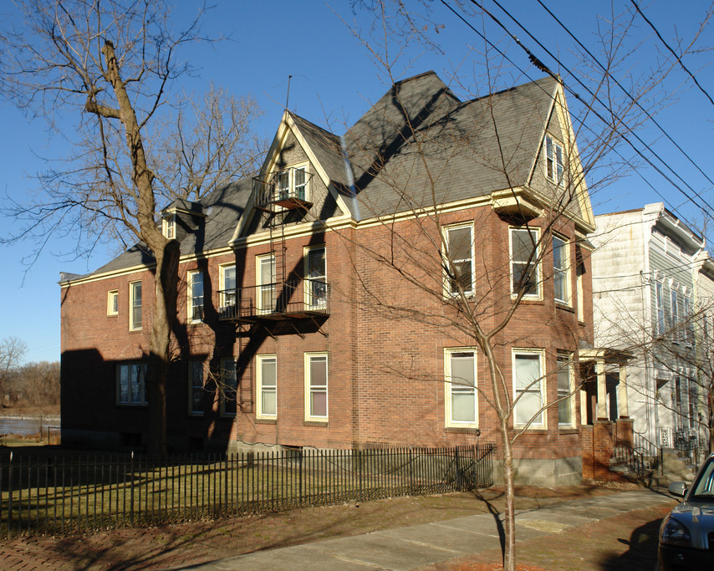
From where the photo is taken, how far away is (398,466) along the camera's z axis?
1710cm

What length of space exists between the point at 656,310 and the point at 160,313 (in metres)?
17.6

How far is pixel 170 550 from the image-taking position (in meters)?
9.45

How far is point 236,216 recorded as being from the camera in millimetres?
26503

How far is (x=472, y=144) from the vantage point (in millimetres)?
15768

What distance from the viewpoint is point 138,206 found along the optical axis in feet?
63.9

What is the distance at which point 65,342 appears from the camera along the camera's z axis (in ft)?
103

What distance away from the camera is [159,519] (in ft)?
36.2

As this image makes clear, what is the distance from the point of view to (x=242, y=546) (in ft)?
32.5

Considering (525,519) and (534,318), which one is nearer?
(525,519)

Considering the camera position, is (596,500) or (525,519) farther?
(596,500)

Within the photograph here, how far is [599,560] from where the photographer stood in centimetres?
965

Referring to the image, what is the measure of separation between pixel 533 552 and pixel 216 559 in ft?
15.2

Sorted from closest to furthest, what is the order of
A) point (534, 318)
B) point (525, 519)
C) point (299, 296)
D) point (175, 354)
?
point (525, 519), point (534, 318), point (299, 296), point (175, 354)

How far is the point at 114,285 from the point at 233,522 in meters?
19.9

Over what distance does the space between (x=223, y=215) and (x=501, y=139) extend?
1267 cm

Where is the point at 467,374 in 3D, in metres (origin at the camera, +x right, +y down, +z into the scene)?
(3.02, 2.42, 18.15)

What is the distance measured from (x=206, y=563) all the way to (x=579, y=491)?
11.4m

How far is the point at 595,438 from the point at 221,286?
45.3 ft

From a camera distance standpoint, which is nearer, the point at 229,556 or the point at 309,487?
the point at 229,556

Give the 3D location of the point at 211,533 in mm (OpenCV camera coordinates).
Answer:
(-2356, 4008, 10685)

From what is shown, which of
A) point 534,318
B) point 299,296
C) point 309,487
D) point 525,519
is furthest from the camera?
point 299,296

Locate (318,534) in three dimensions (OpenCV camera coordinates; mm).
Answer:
(-625, 4086, 10877)
